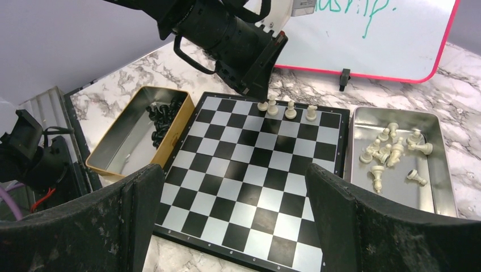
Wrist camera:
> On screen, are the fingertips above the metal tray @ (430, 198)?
Yes.
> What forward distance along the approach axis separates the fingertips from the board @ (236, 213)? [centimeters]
Approx. 6.0 cm.
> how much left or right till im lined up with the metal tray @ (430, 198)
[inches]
10.4 in right, roughly.
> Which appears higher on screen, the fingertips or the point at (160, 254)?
The fingertips are higher in the photo.
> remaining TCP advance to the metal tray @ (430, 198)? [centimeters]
6.9 cm or so.
